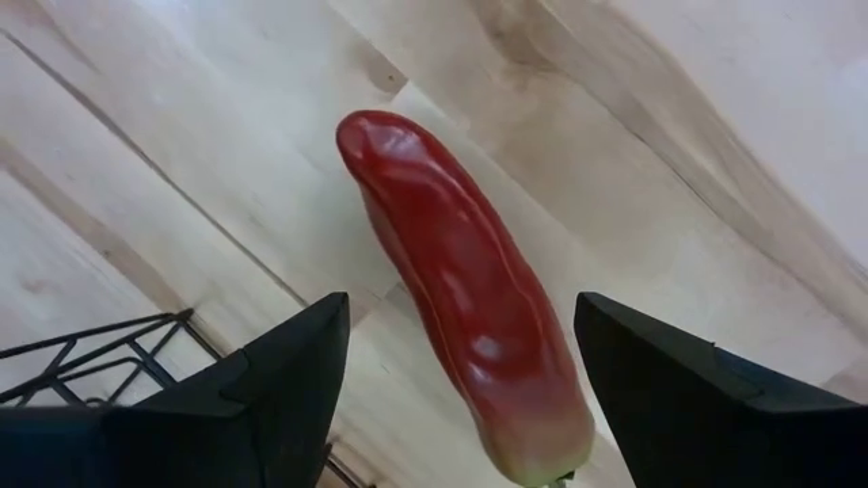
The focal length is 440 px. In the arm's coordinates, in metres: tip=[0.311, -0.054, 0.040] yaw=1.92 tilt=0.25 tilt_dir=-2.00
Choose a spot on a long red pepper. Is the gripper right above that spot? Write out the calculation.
Long red pepper: at (467, 305)
Going straight down, the gripper lands at: (477, 298)
Offset right in the picture ≈ -0.003 m
Offset up in the picture ≈ -0.002 m
Picture right, in the arm's axes = (cos(yaw), sin(yaw)) = (cos(1.92), sin(1.92)) = (-0.342, 0.940)
Picture up, in the arm's axes = (-sin(yaw), cos(yaw)) = (-0.940, -0.342)
Move = offset right × picture right + offset up × picture up = -0.003 × (-0.342, 0.940) + (-0.002) × (-0.940, -0.342) = (0.003, -0.002) m
New position = tip + move = (0.311, -0.054) + (0.003, -0.002) = (0.314, -0.056) m
Length of the move = √(0.003² + (-0.002)²) = 0.004 m
Lined up (within 0.02 m)? 0.004 < 0.02, so yes
